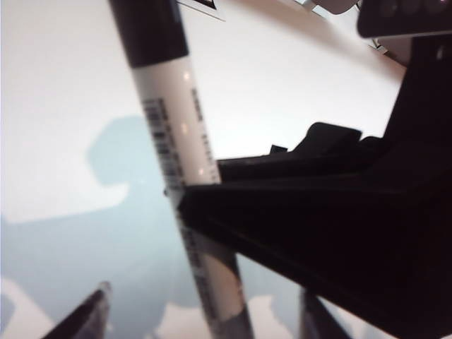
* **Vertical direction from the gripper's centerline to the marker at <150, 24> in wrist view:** Up.
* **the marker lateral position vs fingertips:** Left 0.7 cm.
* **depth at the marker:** 6.3 cm.
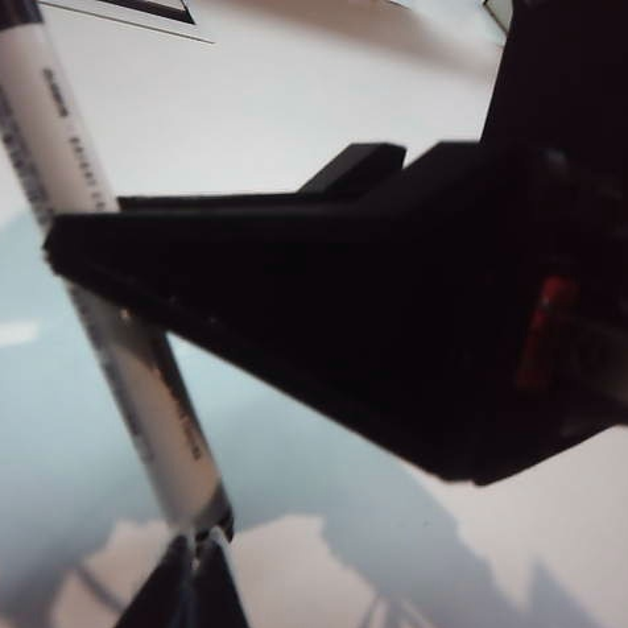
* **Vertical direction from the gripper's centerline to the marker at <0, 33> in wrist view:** Up.
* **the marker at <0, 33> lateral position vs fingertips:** Left 3.0 cm.
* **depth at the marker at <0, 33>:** 9.2 cm.
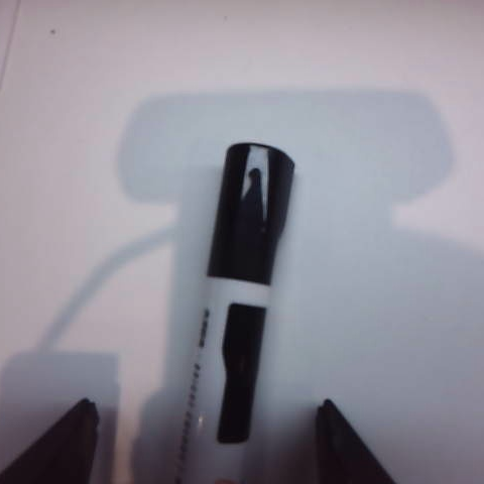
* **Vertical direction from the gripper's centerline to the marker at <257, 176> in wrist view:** Up.
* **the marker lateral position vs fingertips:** Right 0.9 cm.
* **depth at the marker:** 10.4 cm.
